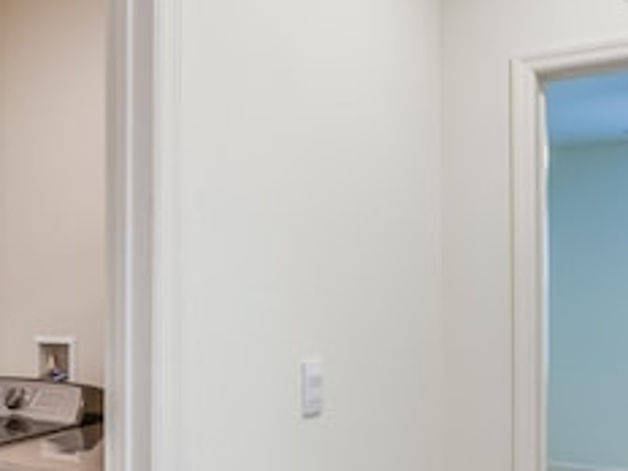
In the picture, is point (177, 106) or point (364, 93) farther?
point (364, 93)

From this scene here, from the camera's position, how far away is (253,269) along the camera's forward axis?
1.73m

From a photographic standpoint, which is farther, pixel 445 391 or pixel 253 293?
pixel 445 391

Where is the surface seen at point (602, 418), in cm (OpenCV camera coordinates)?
(220, 140, 608)

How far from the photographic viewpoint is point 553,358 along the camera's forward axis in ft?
20.5

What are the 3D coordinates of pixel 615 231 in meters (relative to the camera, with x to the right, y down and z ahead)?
(2.28, -0.02, 6.09)

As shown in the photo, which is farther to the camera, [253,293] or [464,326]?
[464,326]

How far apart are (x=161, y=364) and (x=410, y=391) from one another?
108 cm

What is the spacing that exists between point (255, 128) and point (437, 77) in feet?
3.34

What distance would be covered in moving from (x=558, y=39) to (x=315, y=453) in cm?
140

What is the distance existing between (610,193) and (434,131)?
13.1ft

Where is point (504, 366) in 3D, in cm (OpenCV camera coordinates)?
(58, 40, 244)

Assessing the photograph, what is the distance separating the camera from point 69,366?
296 cm

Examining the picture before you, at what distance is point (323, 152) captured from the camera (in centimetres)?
200

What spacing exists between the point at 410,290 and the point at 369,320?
26cm

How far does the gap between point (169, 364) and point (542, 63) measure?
4.98ft

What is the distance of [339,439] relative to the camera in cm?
201

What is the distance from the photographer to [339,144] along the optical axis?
2.06m

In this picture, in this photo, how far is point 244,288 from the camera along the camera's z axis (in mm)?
1707

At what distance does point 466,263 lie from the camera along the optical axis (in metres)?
2.53

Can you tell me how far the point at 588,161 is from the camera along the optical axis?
6215mm
